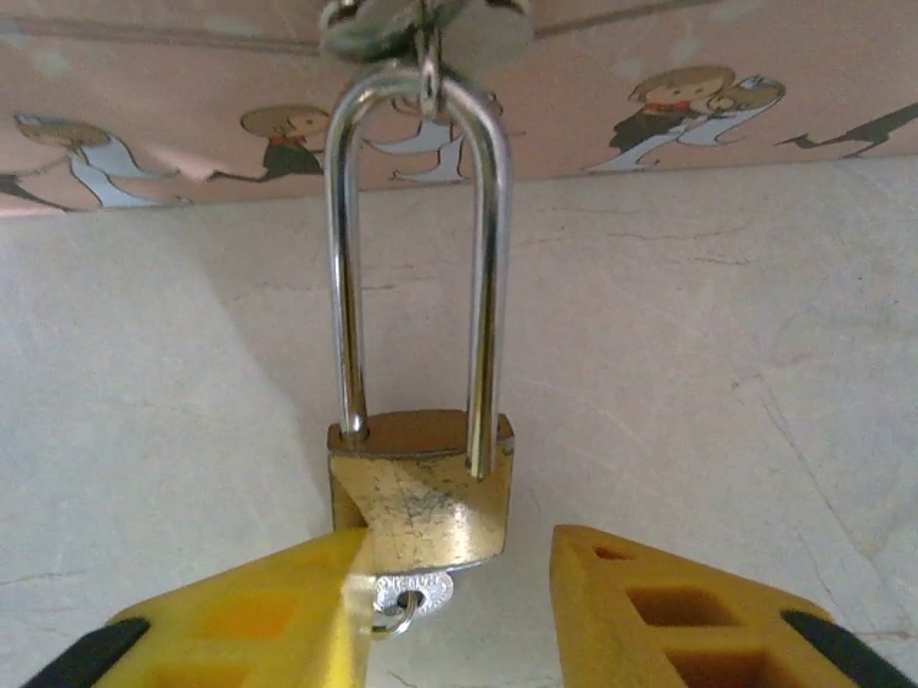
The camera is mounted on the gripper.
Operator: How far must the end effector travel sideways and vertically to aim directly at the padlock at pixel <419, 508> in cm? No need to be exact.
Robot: 1 cm to the left, then 1 cm up
